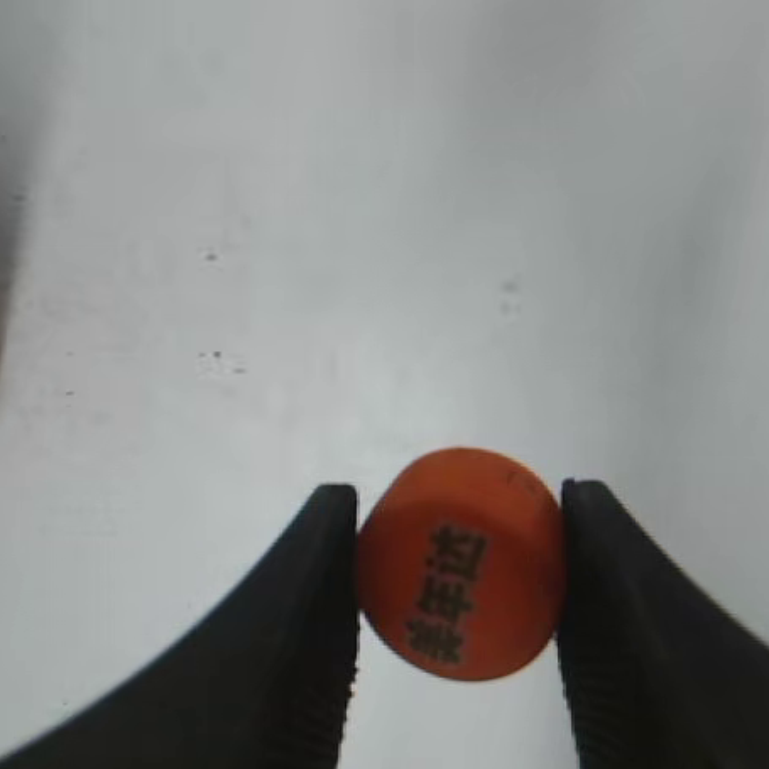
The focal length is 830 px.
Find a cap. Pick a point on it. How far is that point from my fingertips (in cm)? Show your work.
Where the fingertips would meet: at (462, 548), depth ≈ 12.1 cm
Cap: at (462, 563), depth ≈ 11.0 cm
Forward = object depth - fingertip depth = 11.0 - 12.1 = -1.1 cm
Right of the fingertips ≈ 0.0 cm
Down from the fingertips ≈ 0.0 cm
Straight-line distance = √(forward² + right² + down²) = √((-1.1)² + 0.0² + 0.0²) = 1.1 cm
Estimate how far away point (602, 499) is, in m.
0.111
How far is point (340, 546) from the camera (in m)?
0.101
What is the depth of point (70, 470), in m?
0.307
